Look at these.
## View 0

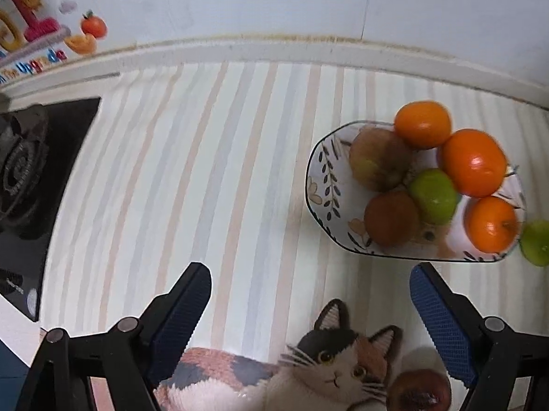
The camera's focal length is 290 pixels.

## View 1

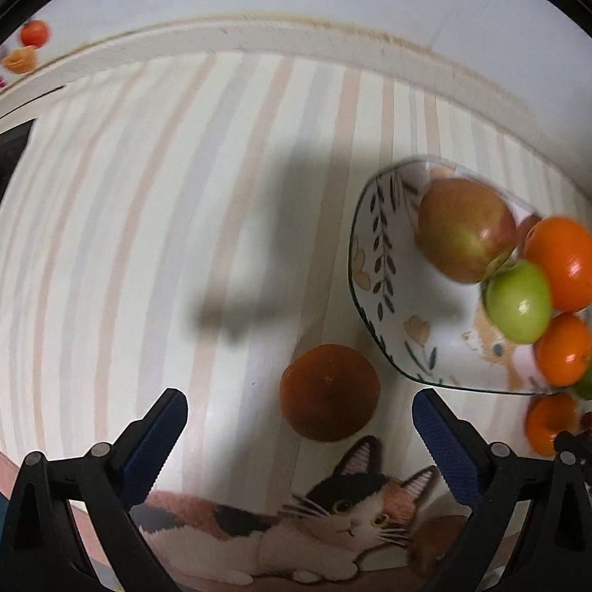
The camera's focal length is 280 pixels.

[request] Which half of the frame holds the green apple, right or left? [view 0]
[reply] right
